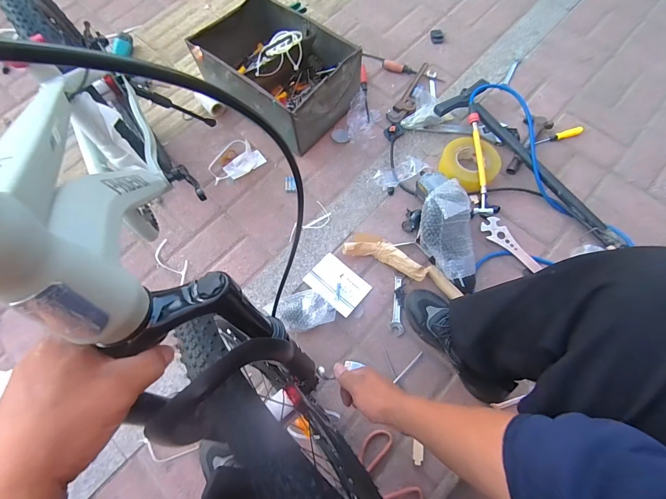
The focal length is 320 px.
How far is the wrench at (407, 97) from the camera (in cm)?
96.9
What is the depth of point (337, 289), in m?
0.79
